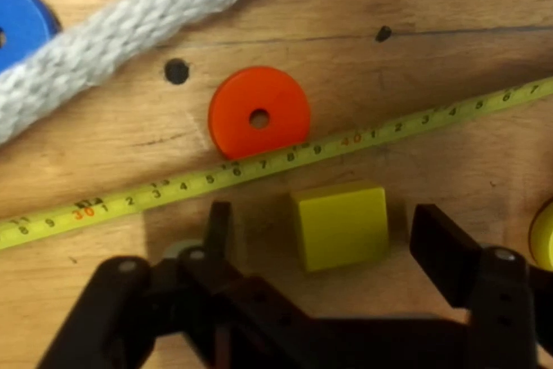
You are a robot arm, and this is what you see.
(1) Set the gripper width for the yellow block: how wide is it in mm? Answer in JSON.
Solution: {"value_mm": 33}
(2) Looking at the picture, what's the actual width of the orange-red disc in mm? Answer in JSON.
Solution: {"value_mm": 36}
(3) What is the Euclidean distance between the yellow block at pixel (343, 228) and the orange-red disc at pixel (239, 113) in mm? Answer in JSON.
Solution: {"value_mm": 55}
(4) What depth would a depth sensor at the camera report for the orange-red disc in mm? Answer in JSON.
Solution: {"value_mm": 144}
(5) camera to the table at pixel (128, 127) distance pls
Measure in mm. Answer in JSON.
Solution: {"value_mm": 154}
